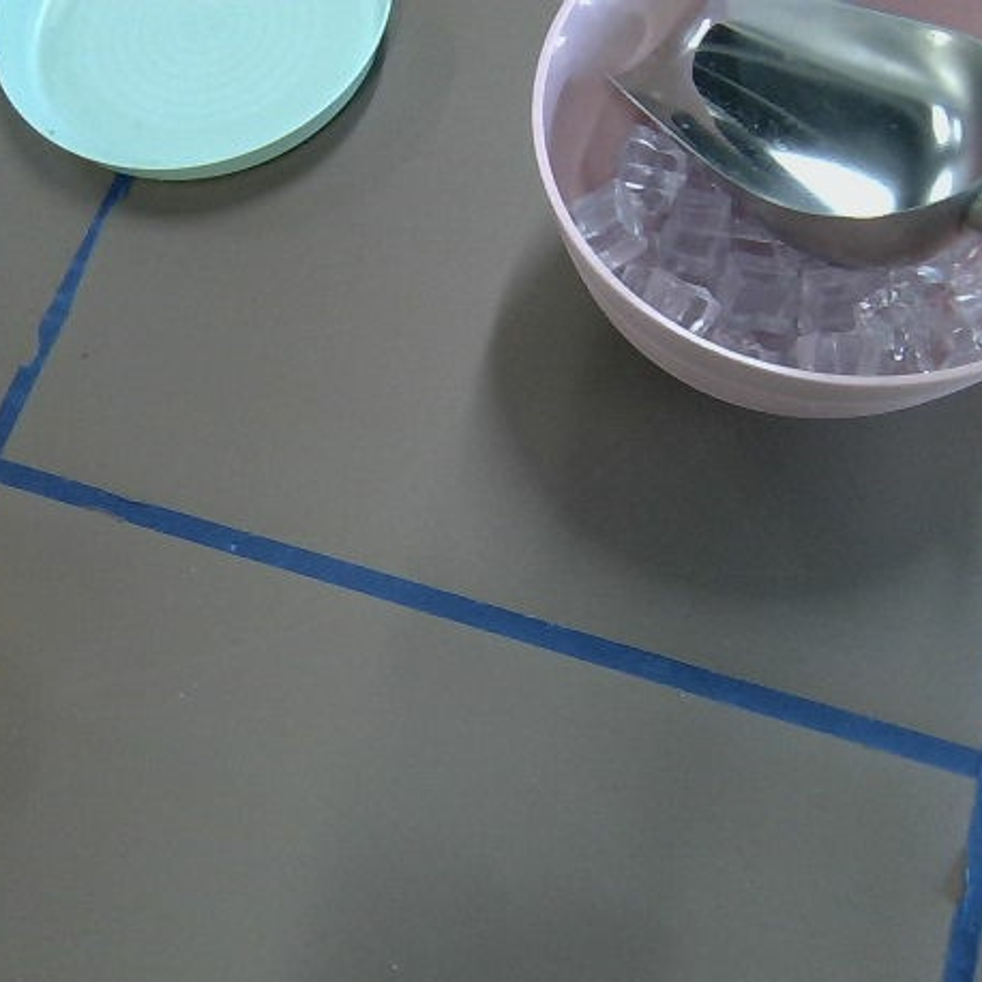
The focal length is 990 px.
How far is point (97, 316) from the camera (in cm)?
42.1
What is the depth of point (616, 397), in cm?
39.3
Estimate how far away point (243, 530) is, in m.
0.388
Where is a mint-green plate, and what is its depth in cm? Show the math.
Pixel: (149, 86)
Opposite edges: (3, 88), (356, 88)
Span in pixels = 356 − 3 = 353 px
True span ≈ 16.1 cm
Distance from the camera = focal length × true span ÷ span in pixels = 990 × 16.1 ÷ 353 = 45.2 cm
